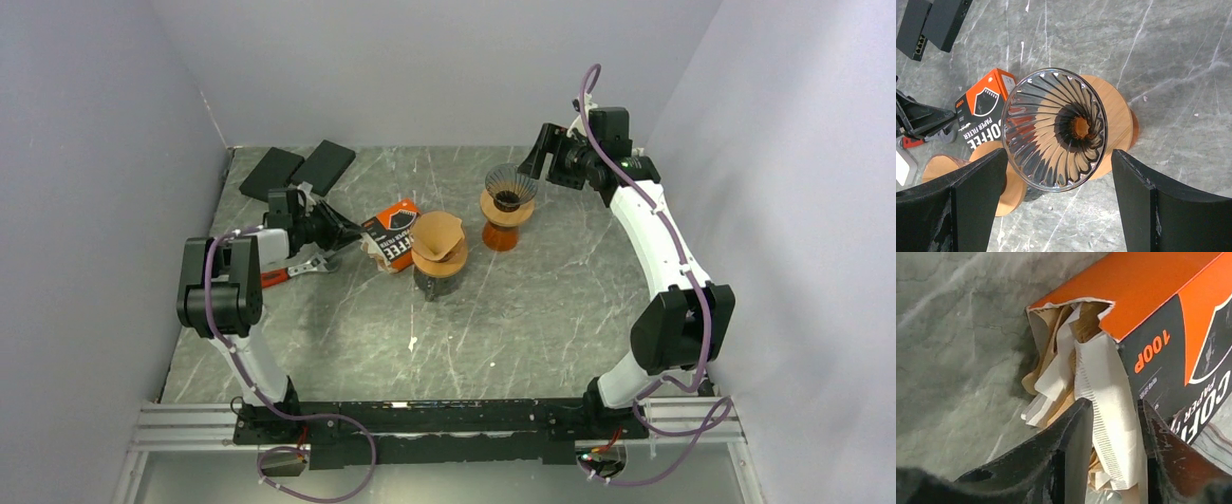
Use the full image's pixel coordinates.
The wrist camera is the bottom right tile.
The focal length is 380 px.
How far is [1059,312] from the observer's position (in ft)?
0.521

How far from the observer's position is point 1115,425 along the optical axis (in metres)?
0.162

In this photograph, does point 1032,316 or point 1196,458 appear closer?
point 1196,458

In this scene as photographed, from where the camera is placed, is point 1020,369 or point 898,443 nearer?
point 898,443

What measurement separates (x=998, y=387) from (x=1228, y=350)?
0.140 metres

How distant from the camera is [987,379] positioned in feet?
0.550

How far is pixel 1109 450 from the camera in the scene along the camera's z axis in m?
0.172

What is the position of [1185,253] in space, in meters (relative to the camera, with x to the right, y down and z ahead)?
(0.059, -0.061, 0.175)

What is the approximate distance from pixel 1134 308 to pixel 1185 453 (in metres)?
0.074

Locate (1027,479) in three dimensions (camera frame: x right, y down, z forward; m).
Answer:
(-0.006, 0.019, 0.073)

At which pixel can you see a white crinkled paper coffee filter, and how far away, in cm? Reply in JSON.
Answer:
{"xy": [1106, 371], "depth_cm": 14.6}

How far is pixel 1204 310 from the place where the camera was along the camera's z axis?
0.174 m

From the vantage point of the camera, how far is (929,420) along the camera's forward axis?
155 mm

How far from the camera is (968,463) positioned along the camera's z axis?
0.178m

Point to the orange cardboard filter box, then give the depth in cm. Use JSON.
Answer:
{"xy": [1188, 280], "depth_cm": 15.6}

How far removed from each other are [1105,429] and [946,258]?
90 mm

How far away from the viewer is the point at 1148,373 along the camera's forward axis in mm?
154

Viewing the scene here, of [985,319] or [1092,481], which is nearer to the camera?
[985,319]

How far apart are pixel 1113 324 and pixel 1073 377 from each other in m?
0.028
